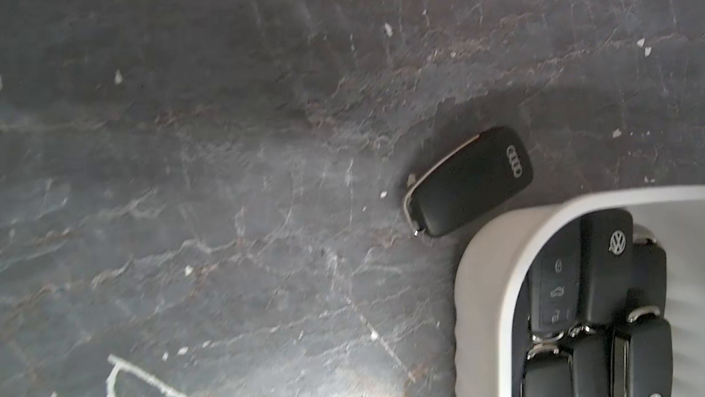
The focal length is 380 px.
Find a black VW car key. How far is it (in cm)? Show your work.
Location: (641, 344)
Opposite edges: (612, 384), (671, 384)
Span in the image = 671 − 612 = 59 px
Real span ≈ 3.5 cm
Depth = focal length × real span ÷ span in the image = 380 × 3.5 ÷ 59 = 22.5 cm
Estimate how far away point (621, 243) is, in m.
0.215
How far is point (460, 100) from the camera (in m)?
0.201
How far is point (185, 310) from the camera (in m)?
0.170
